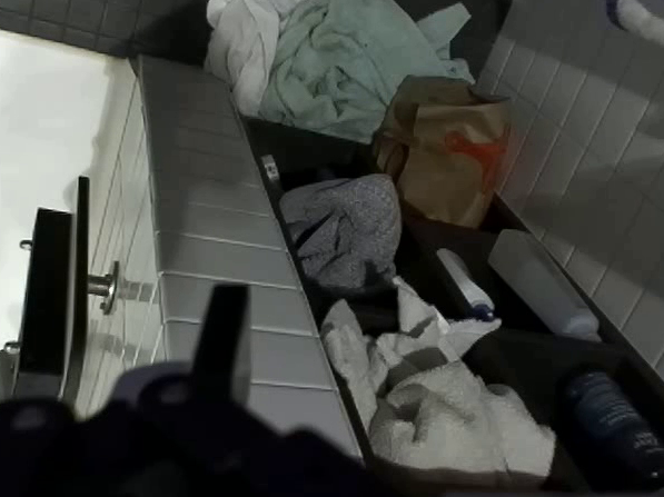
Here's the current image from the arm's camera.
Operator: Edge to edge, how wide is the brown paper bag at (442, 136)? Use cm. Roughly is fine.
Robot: about 21 cm
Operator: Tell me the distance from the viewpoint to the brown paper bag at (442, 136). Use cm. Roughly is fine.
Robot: about 122 cm
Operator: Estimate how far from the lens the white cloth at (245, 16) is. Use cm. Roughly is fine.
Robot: about 132 cm
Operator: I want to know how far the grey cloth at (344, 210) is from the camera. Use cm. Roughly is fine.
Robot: about 104 cm
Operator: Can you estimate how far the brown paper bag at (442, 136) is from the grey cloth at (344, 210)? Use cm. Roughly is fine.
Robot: about 26 cm
